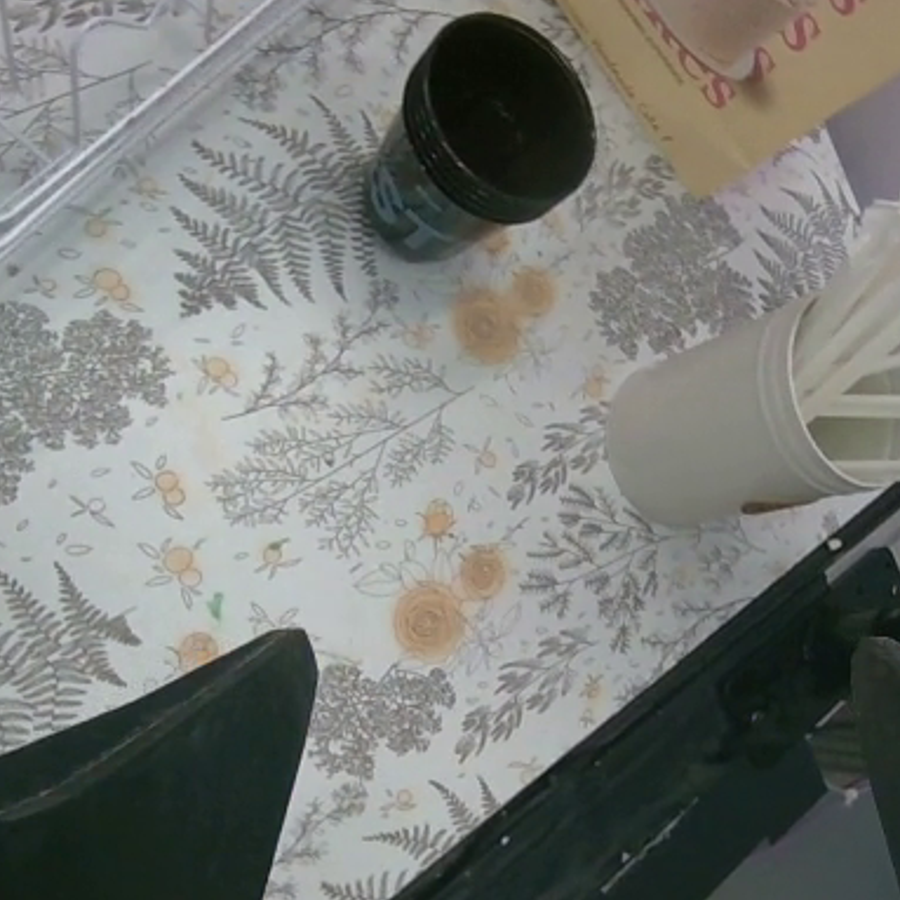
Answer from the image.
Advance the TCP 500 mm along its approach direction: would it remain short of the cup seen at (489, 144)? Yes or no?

No.

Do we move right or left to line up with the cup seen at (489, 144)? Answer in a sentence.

The lateral correction needed for the cup seen at (489, 144) is to the left.

